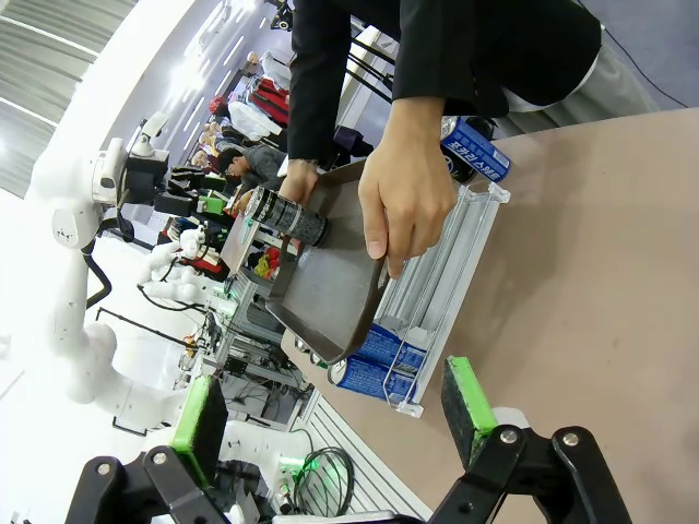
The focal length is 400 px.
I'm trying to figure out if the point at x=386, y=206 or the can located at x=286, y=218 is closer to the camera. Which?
the point at x=386, y=206
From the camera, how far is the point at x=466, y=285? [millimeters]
593 millimeters
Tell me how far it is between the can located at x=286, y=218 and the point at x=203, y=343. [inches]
96.3 inches
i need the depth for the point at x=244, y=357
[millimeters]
2777 millimeters
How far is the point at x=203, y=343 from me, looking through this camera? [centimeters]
280.2 centimeters
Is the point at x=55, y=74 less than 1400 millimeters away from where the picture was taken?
no
